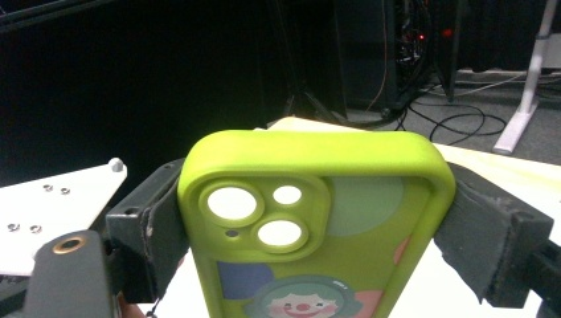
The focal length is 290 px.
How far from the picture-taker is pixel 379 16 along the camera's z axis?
1350 mm

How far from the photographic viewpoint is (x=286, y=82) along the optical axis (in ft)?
5.432

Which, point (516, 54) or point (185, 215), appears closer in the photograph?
point (185, 215)

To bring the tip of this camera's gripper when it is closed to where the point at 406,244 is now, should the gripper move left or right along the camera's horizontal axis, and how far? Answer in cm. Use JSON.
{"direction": "right", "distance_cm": 3.0}

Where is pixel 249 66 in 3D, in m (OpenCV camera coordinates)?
(-0.152, -0.454, 1.430)

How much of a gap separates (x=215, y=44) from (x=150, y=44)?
305 mm

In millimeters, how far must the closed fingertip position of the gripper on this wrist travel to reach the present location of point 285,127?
575

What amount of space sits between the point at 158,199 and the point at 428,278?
31.3 cm

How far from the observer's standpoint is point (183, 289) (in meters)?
0.361

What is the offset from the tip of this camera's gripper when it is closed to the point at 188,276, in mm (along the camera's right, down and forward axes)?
(-128, 148, 262)

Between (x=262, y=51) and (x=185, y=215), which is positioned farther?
(x=262, y=51)

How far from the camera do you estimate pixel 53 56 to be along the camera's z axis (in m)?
0.800

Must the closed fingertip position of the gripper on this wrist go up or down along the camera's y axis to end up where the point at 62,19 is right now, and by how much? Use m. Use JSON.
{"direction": "up", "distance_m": 0.395}

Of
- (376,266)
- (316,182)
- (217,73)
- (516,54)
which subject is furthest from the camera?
(516,54)

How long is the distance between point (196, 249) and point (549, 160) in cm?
162.8

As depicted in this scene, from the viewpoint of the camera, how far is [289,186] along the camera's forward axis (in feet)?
0.240

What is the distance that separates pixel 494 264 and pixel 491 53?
2.301 metres

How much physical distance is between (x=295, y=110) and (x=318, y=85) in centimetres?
19.5

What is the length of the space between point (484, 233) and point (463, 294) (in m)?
0.268

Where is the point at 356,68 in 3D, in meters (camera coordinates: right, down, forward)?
(0.433, -0.508, 1.622)

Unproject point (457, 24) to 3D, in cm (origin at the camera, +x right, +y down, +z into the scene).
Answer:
(81.1, -61.2, 130.7)

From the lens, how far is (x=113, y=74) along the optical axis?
36.66 inches

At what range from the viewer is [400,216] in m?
0.080

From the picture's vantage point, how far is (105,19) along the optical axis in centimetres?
87.7

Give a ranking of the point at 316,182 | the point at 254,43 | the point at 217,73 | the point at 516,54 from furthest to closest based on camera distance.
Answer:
the point at 516,54 > the point at 254,43 > the point at 217,73 > the point at 316,182

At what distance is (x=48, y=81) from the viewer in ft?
2.630
